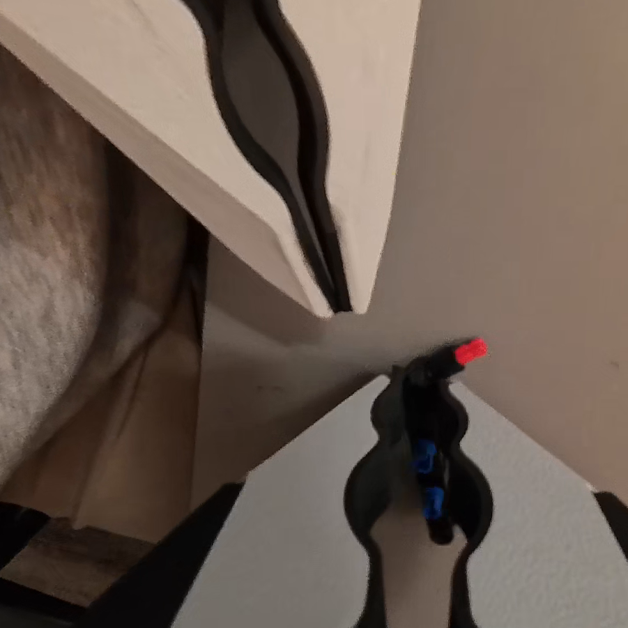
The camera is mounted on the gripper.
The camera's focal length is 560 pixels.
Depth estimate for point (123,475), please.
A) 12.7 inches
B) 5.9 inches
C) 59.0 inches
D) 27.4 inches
A)
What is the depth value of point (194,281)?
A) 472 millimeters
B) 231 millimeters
B)
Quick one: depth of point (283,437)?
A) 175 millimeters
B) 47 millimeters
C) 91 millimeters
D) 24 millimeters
A)
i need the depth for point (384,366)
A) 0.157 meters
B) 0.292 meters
A)
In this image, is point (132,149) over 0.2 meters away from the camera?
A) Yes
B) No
B)
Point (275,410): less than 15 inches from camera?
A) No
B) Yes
B)
